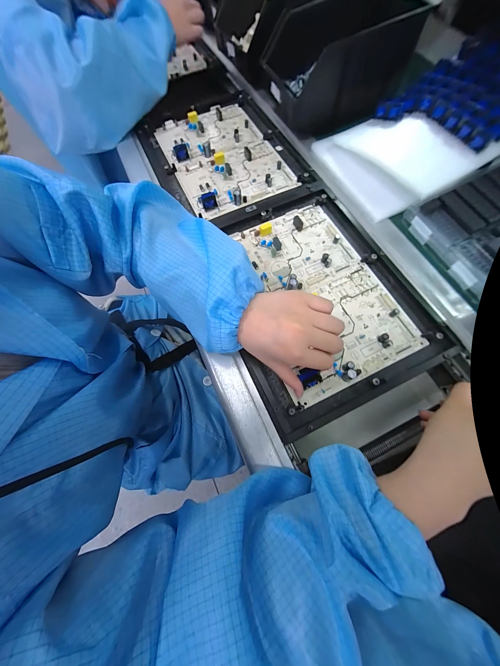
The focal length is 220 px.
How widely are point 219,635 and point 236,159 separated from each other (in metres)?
0.609

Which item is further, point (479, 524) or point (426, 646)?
point (479, 524)

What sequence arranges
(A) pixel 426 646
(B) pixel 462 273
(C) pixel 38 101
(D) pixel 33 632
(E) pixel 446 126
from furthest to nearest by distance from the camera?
1. (C) pixel 38 101
2. (E) pixel 446 126
3. (B) pixel 462 273
4. (A) pixel 426 646
5. (D) pixel 33 632

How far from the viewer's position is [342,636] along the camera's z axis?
0.494 ft

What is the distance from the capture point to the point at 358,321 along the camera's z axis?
31.3cm

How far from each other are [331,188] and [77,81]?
0.464 metres

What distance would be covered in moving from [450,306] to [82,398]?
1.476 ft

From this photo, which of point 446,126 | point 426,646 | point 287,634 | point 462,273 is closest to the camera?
point 287,634

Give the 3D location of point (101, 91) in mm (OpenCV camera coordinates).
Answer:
(-263, -427, 390)

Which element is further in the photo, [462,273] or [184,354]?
[184,354]

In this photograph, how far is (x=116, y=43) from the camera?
0.375 m

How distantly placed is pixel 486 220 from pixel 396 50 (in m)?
0.333

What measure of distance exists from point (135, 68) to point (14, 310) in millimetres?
529

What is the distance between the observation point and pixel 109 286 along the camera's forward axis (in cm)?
31.3

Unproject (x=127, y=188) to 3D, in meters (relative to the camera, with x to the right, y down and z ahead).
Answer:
(-0.151, -0.178, 0.272)

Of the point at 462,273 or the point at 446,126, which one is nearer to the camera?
the point at 462,273

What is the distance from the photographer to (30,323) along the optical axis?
0.554ft

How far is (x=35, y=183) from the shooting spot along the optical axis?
21.0 centimetres

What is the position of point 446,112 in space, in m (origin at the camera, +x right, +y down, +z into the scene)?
(0.297, -0.334, 0.334)

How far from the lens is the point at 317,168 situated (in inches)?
15.91

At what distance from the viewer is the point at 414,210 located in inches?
13.09

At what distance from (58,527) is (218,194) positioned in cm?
47.4

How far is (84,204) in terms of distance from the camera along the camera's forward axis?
220 mm
